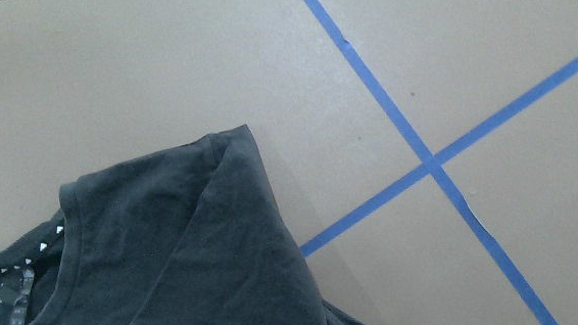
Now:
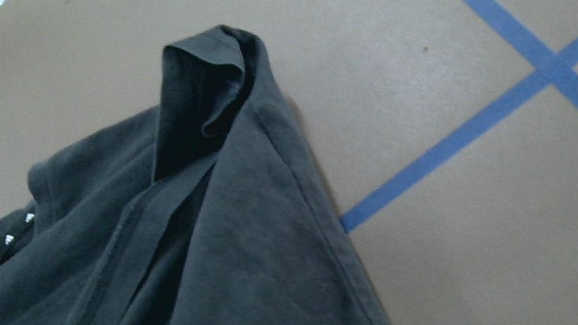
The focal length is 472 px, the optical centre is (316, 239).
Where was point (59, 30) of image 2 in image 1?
[51, 60]
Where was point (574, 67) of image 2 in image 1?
[442, 165]
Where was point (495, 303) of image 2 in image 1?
[396, 298]
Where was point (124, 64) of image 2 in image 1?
[124, 106]
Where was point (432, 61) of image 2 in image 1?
[363, 147]
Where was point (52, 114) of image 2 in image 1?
[55, 138]
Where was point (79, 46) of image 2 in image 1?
[75, 80]
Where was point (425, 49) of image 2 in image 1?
[359, 138]
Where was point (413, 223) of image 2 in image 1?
[350, 250]
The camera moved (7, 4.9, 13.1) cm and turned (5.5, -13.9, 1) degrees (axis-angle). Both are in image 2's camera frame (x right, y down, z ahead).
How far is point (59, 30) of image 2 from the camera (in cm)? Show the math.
In image 1: (51, 60)
Lens distortion: small
Corrected for the turn = (51, 60) rotated by (-5.5, 13.9, -1) degrees = (189, 128)
Disparity in x = 189 - 59 = 130 px
Pixels from centre = 189 - 316 = -127 px
Depth = (focal length · move right - pixels from centre · move ahead) / disparity = (472 · 7 - (-127) · 13.1) / 130 = (3304 - (-1663.7)) / 130 = 4967.7 / 130 = 38.2 cm
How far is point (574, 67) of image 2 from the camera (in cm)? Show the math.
In image 1: (442, 165)
Lens distortion: small
Corrected for the turn = (442, 165) rotated by (-5.5, 13.9, -1) degrees = (573, 203)
Disparity in y = 203 - 67 = 136 px
Pixels from centre = 203 - 239 = -36 px
Depth = (focal length · move down - pixels from centre · move ahead) / disparity = (472 · 4.9 - (-36) · 13.1) / 136 = (2312.8 - (-471.6)) / 136 = 2784.4 / 136 = 20.5 cm
